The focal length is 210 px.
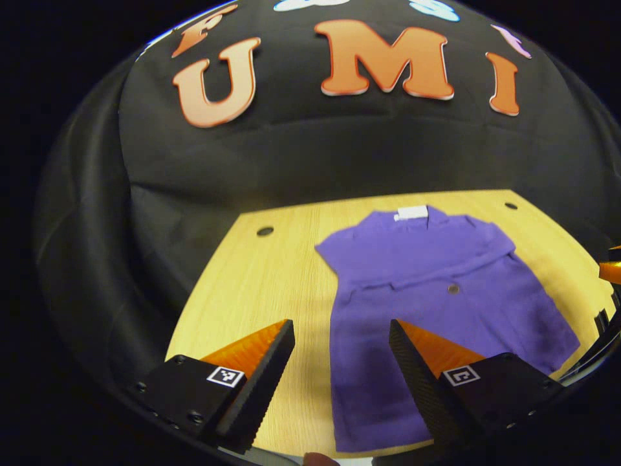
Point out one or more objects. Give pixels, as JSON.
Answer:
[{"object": "wooden bench", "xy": [264, 278]}]

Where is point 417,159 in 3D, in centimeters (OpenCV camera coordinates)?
(33.1, -27.0, 55.6)

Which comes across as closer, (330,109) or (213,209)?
(330,109)

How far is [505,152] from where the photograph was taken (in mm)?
452

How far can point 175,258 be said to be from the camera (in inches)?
30.22

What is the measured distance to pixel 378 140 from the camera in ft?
1.735

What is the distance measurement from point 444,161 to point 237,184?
71.4 centimetres

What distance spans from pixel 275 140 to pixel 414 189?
497 mm

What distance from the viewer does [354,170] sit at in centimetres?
61.2

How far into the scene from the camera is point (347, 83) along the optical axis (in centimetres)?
40.5

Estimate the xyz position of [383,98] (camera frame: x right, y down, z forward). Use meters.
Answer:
(0.181, -0.422, 0.425)

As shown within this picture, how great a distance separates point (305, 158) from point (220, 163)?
293 mm

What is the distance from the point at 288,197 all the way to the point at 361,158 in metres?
0.283

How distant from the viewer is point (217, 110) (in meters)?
0.491

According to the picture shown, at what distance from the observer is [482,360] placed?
0.050 metres

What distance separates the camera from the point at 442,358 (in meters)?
0.069

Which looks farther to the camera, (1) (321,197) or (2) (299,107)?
(1) (321,197)

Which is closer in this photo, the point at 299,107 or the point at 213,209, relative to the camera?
the point at 299,107
